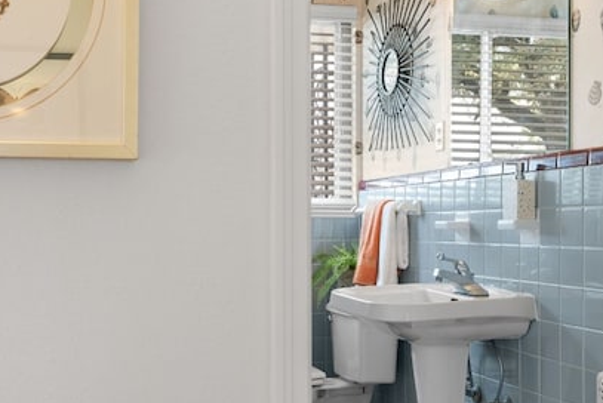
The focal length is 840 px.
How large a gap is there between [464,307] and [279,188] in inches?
61.1

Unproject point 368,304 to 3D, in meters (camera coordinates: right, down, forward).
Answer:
(0.22, 0.35, 2.85)

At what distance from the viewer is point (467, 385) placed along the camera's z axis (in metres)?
3.27

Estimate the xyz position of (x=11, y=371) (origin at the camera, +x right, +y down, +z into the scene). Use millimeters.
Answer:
(-445, 260, 1249)

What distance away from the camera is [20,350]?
4.11 feet

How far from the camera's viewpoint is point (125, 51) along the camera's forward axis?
1.28 metres

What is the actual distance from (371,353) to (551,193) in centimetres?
131

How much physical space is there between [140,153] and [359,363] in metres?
2.60

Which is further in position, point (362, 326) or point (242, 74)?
point (362, 326)

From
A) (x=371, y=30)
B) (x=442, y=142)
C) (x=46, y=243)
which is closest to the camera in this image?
(x=46, y=243)

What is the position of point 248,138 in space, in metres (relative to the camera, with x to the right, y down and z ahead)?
(-0.09, -0.10, 1.37)

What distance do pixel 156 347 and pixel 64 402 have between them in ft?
0.54

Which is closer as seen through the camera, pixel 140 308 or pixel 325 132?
pixel 140 308

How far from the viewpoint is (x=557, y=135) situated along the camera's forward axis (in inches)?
110

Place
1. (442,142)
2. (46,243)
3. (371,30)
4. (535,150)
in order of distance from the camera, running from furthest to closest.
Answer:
(371,30), (442,142), (535,150), (46,243)

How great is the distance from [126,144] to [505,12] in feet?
7.10

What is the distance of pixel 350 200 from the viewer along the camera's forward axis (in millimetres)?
4431

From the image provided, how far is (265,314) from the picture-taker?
1.37 m

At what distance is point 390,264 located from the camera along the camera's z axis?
378cm

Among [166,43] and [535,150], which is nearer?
[166,43]

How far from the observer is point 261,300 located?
1366 mm

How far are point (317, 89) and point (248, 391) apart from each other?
128 inches

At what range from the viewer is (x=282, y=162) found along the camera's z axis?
4.49ft
